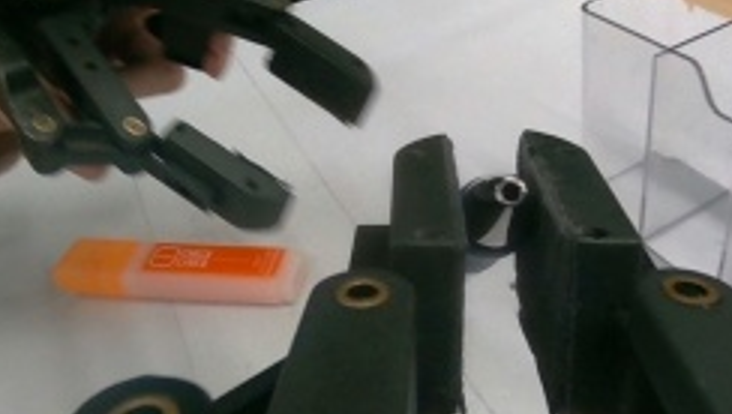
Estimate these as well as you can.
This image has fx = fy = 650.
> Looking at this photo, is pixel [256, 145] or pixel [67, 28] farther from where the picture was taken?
pixel [256, 145]
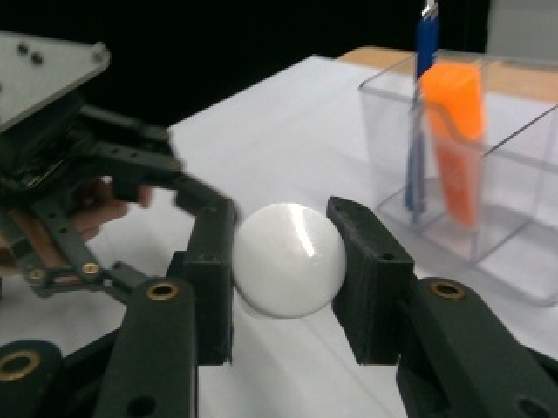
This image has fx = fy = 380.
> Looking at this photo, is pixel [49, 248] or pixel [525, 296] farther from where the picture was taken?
pixel [525, 296]
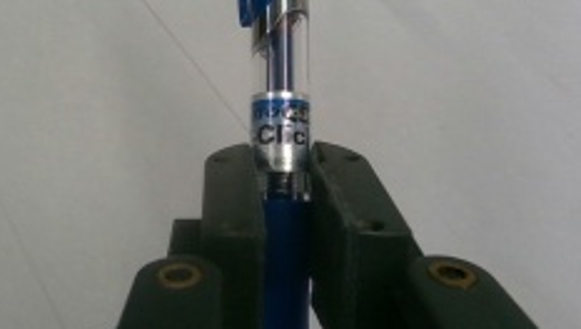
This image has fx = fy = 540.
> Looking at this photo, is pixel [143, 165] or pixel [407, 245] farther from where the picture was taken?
pixel [143, 165]
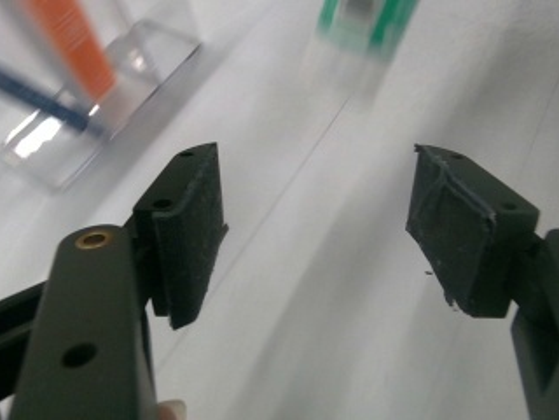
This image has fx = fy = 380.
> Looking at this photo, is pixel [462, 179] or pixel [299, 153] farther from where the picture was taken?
pixel [299, 153]
